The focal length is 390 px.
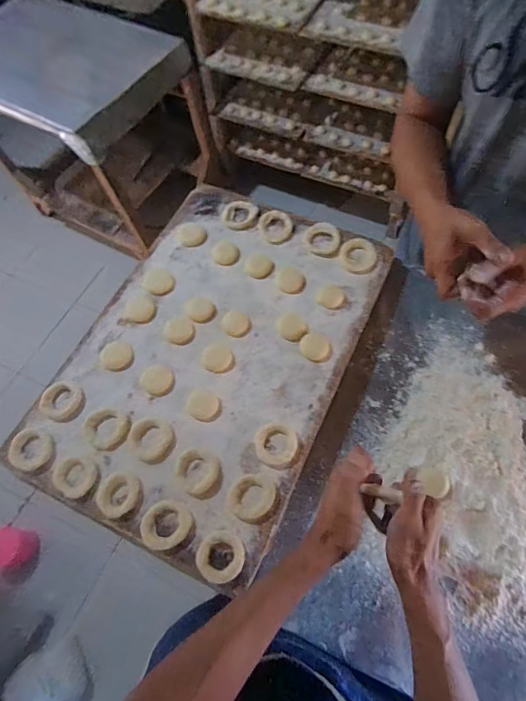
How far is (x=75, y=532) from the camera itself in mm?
1497

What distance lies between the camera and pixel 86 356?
663 mm

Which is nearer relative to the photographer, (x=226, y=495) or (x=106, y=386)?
(x=226, y=495)

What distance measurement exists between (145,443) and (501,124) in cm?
67.4

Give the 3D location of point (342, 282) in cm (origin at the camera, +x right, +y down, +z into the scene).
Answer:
(13.8, -11.5, 66.7)

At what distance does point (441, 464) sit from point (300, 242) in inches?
17.45

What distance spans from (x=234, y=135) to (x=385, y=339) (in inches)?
64.30

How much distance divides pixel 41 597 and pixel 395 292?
1.579 meters

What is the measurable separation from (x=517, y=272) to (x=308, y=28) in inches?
51.80

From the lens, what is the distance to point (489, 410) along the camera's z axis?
1.908 feet

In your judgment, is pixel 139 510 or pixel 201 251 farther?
pixel 201 251

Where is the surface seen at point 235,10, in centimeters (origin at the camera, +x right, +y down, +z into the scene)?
(-9.4, -121.7, 146.6)

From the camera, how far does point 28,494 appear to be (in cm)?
155.0

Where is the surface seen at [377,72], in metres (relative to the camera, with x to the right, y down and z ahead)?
(0.427, -1.019, 1.460)

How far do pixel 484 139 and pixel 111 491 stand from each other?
73.4 cm

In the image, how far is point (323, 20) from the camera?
53.87 inches

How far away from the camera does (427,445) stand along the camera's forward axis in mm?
564

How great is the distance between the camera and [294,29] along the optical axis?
4.539 ft

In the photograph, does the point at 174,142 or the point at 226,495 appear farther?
the point at 174,142

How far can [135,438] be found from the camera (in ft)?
1.929

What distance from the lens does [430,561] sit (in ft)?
1.273

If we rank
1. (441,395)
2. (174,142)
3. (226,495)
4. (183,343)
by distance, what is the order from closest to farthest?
1. (226,495)
2. (441,395)
3. (183,343)
4. (174,142)

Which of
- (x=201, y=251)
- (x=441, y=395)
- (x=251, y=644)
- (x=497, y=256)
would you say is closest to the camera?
(x=251, y=644)
